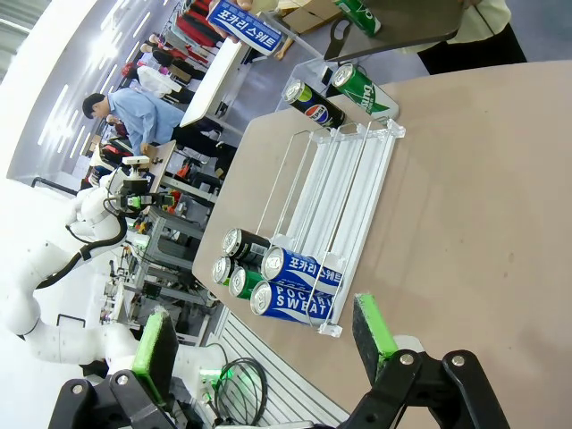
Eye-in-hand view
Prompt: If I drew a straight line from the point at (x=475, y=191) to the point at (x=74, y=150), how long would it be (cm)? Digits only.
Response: 510.1

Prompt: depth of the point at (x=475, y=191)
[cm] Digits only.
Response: 40.1

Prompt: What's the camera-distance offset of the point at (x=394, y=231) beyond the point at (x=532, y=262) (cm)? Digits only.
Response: 18.8

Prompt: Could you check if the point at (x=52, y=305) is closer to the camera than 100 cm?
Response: no

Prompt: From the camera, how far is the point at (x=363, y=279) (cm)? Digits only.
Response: 51.3

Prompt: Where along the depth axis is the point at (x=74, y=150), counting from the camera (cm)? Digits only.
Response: 405.5

